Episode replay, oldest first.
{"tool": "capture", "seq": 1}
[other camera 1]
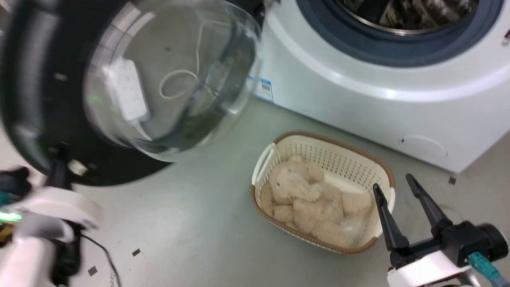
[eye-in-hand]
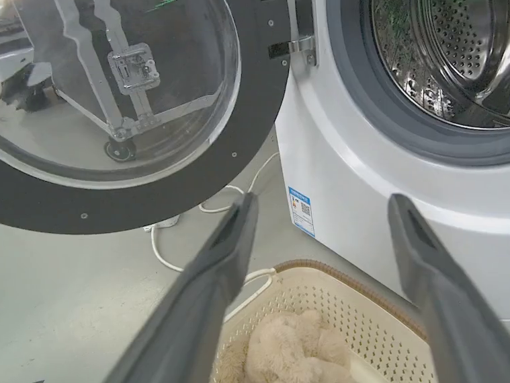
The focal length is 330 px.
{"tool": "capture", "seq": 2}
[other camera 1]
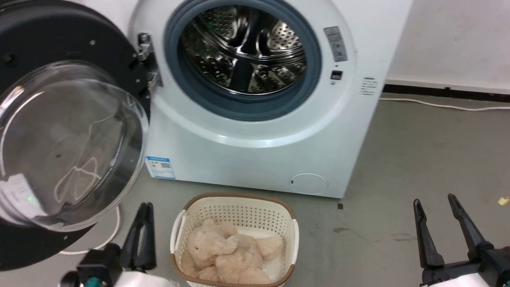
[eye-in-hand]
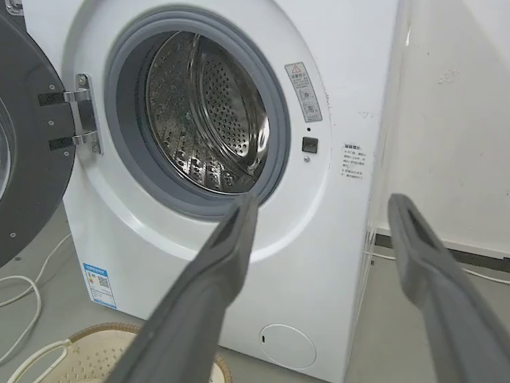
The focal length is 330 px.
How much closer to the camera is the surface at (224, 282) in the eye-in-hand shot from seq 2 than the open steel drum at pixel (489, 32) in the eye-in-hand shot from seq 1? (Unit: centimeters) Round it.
47 cm.
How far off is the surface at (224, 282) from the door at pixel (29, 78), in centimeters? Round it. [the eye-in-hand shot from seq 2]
59 cm.
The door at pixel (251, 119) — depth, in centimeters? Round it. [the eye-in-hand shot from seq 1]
49 cm.
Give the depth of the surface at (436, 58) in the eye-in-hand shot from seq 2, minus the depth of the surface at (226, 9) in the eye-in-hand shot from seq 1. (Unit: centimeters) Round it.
37 cm.
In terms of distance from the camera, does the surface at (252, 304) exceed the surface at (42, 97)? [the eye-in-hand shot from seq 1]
Yes.
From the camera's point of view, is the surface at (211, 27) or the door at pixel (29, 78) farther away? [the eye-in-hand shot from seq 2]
The door at pixel (29, 78).
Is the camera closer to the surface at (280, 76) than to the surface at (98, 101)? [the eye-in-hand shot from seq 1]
No.
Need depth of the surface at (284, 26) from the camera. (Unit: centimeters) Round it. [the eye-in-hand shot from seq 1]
45 cm.
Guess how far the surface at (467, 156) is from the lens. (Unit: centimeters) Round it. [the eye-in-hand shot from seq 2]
81 cm.
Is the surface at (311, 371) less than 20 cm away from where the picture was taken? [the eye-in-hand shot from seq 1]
No.
